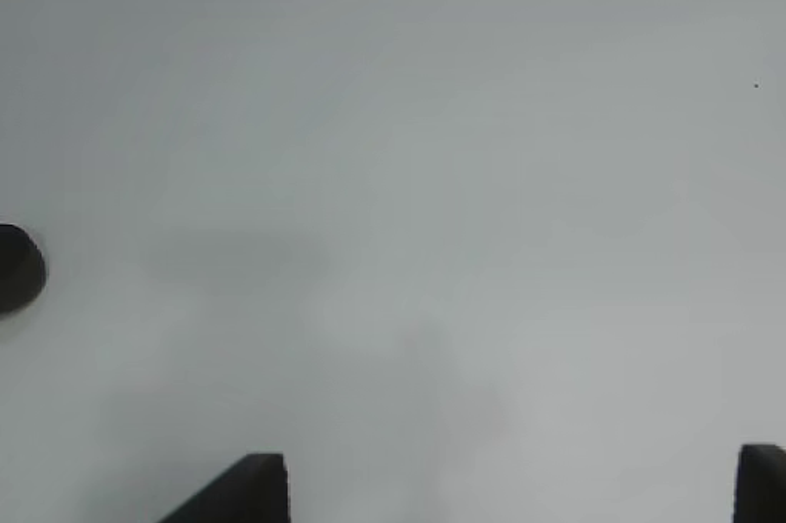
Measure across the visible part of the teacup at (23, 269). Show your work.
Real size ≈ 3.9 cm
Endpoints: (23, 229), (23, 308)
Size in the image = 308 - 229 = 79 px
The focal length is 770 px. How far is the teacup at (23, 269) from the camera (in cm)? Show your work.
Depth = focal length · real size / size in the image = 770 · 3.9 / 79 = 38.0 cm
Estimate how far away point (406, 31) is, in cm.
49.1
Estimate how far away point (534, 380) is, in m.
0.37
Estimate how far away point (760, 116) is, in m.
0.46
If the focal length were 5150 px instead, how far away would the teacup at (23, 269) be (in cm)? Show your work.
Depth = focal length · real size / size in the image = 5150 · 3.9 / 79 = 254.2 cm
